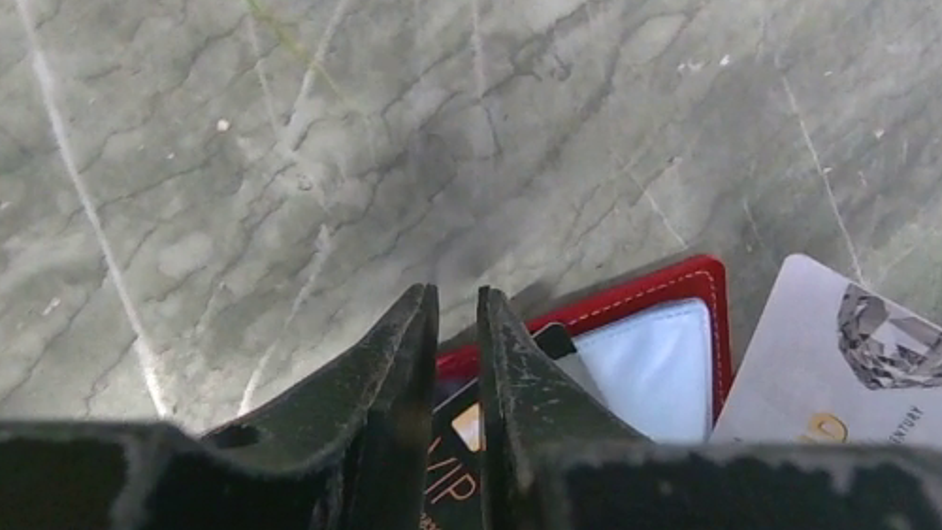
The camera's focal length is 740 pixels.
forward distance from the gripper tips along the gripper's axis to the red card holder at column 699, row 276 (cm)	2
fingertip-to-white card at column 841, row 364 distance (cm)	7
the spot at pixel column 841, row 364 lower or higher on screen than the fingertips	lower
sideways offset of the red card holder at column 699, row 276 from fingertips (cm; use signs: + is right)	5
